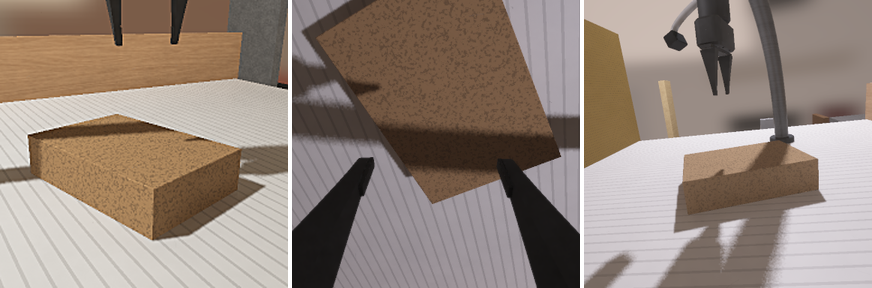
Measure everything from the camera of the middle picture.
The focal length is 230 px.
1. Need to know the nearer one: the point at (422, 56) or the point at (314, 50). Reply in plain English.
The point at (422, 56) is nearer the lens.
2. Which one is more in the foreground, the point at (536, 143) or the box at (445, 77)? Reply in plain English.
The closer one is the box at (445, 77).
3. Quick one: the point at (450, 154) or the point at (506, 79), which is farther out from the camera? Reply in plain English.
The point at (450, 154) is the more distant one.
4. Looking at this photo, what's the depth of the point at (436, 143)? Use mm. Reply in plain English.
285 mm.
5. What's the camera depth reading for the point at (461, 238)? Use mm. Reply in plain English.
Around 480 mm.
